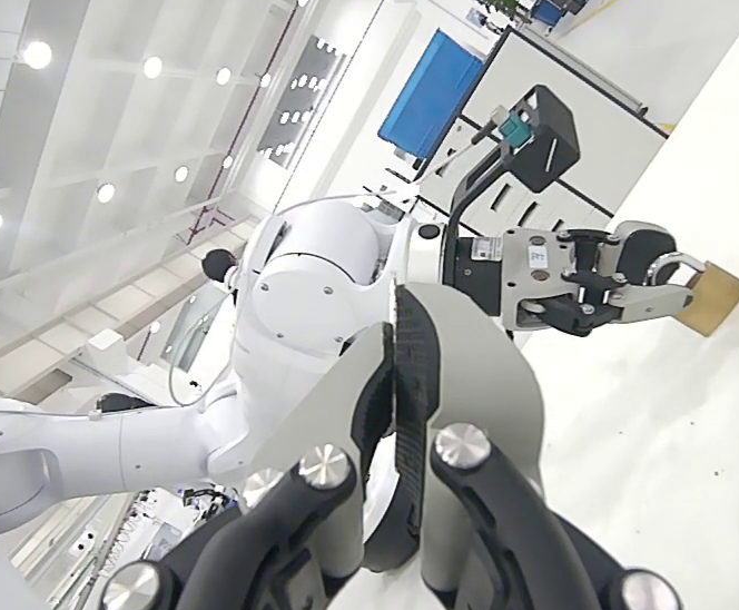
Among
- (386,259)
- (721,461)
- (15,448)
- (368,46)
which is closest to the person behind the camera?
(721,461)

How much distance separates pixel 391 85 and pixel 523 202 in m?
4.65

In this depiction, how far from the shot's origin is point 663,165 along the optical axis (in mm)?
562

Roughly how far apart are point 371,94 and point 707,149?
612.8 centimetres

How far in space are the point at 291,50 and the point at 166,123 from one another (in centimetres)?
174.2

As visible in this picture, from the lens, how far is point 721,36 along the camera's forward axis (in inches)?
95.26

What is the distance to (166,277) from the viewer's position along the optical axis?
251.93 inches

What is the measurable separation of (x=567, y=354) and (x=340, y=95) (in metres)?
6.16

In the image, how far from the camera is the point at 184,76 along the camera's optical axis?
518.8 cm

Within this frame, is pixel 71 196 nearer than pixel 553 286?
No

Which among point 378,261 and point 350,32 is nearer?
point 378,261

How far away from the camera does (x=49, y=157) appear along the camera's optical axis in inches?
168.95

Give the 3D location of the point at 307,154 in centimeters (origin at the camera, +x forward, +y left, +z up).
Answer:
(635.2, 65.7, 179.2)

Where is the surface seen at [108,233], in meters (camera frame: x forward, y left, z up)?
(5.532, 2.660, 0.759)

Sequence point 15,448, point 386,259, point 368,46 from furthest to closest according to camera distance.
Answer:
point 368,46, point 15,448, point 386,259

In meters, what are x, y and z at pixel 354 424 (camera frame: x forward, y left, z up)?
(0.102, 0.002, -0.023)

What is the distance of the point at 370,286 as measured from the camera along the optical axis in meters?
0.35

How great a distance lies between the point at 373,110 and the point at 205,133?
6.313ft

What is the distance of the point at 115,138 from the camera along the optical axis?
15.753ft

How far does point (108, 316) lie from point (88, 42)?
9.151ft

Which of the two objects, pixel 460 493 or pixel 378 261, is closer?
pixel 460 493

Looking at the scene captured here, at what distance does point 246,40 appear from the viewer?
18.859 ft

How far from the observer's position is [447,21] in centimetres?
607.9
